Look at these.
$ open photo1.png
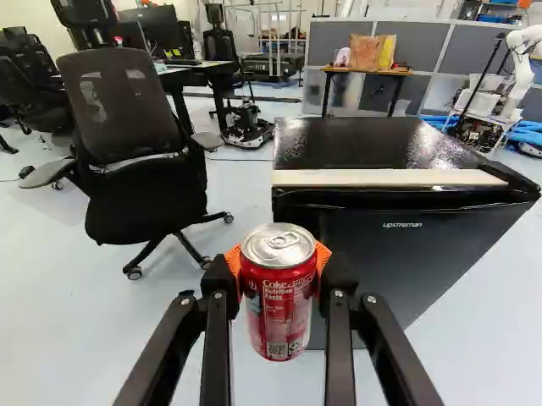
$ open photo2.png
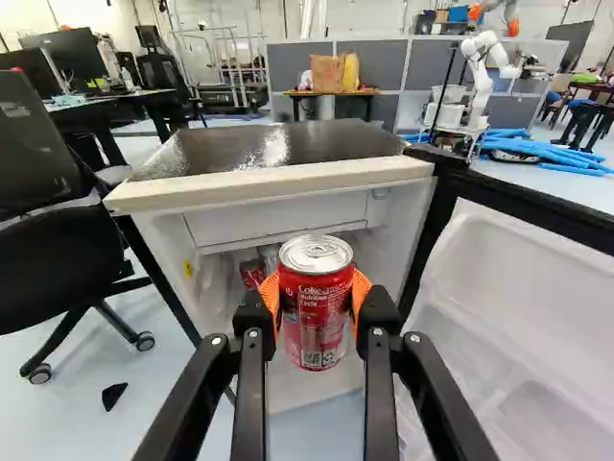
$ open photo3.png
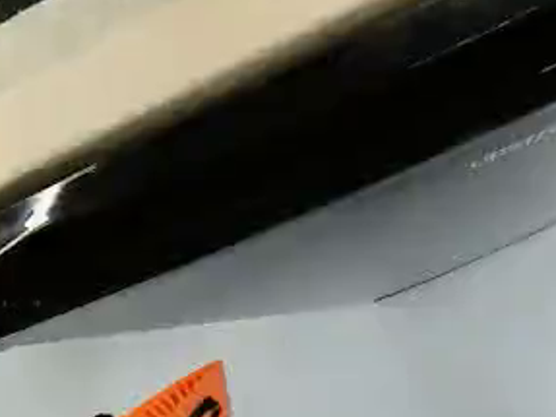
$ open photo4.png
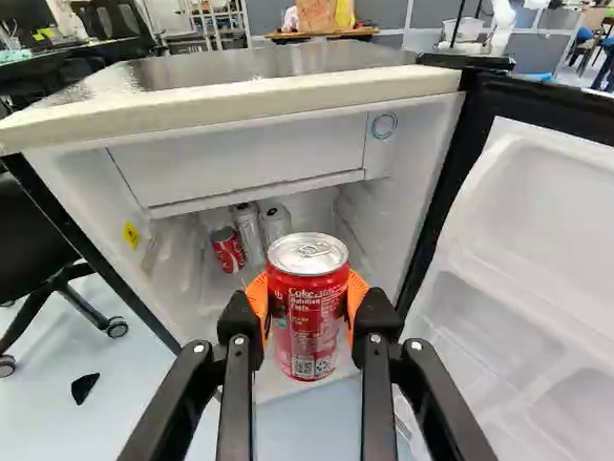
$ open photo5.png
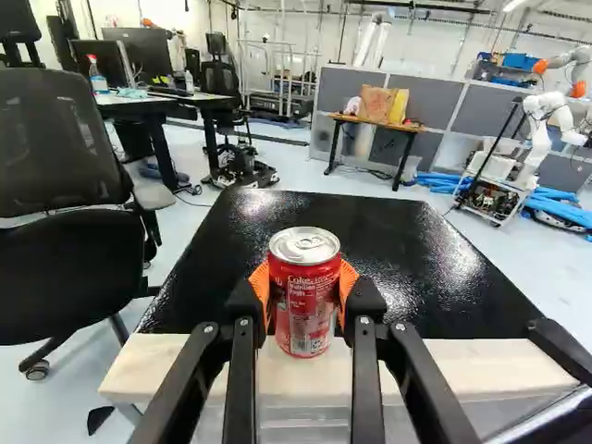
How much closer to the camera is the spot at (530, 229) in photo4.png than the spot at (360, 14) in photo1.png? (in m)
2.66 m
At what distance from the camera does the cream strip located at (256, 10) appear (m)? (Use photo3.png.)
0.15 m
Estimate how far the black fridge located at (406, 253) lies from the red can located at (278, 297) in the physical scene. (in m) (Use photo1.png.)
0.38 m
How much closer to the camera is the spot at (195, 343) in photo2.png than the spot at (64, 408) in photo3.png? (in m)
0.68 m
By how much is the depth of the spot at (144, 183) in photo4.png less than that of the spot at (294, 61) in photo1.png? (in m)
5.04 m
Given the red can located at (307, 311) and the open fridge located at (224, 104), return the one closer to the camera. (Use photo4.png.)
the red can
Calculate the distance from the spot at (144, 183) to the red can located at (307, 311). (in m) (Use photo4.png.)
0.28 m
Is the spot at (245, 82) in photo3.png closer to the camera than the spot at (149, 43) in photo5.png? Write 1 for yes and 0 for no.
1
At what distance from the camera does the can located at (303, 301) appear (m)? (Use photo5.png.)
0.16 m
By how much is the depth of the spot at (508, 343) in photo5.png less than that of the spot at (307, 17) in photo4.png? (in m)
2.02 m
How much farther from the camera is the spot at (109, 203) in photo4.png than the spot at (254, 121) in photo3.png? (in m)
0.13 m
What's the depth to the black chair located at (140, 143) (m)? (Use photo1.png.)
0.92 m
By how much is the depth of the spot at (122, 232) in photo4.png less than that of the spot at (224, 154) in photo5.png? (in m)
2.40 m
